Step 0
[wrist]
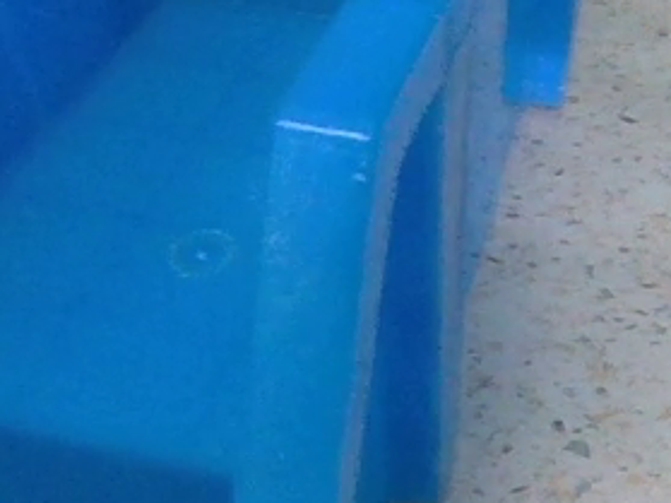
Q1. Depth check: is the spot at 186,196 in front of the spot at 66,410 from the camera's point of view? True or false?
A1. False.

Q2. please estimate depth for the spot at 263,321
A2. 9.7 centimetres.

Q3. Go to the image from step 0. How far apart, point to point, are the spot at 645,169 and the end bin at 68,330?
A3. 15.4 centimetres.

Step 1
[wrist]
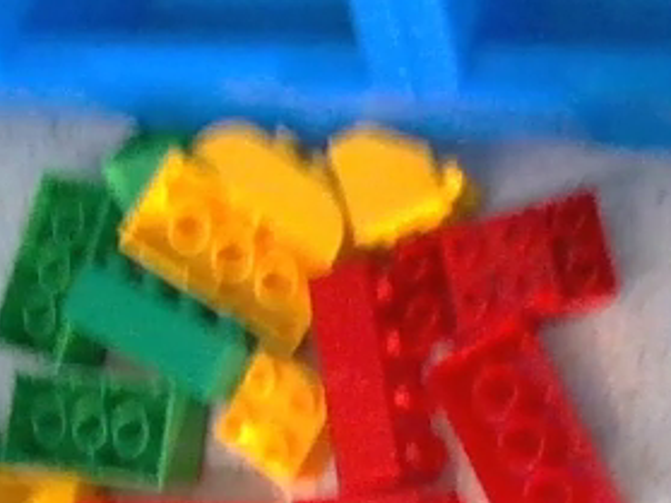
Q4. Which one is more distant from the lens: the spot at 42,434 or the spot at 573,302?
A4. The spot at 42,434.

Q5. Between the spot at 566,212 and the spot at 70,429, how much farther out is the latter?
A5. 5.7 centimetres.

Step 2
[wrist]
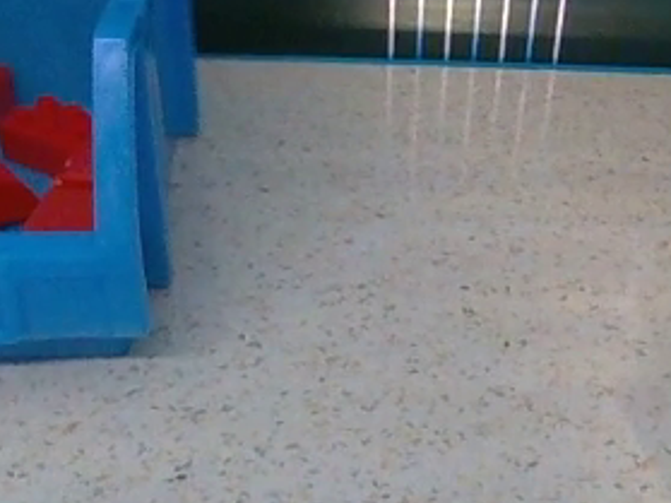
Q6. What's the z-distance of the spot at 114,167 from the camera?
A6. 30.3 centimetres.

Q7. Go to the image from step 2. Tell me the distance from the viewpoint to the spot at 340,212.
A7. 43.7 centimetres.

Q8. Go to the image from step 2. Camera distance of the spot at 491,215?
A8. 43.6 centimetres.

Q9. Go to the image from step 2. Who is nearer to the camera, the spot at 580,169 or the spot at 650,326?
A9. The spot at 650,326.

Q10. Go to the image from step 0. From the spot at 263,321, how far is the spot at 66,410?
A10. 12.4 centimetres.

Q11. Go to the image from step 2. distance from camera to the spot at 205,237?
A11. 41.8 centimetres.

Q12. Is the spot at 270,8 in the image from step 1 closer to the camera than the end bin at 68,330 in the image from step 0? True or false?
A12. False.

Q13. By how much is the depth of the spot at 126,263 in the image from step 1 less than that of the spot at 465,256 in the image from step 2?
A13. 9.1 centimetres.

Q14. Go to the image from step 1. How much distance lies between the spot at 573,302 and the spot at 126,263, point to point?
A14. 14.5 centimetres.

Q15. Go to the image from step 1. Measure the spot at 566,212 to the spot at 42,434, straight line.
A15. 18.4 centimetres.

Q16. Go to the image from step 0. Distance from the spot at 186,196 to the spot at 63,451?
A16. 7.9 centimetres.

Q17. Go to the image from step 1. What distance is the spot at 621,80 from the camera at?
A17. 22.9 centimetres.

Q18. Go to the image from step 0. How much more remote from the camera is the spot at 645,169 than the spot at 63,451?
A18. 5.5 centimetres.

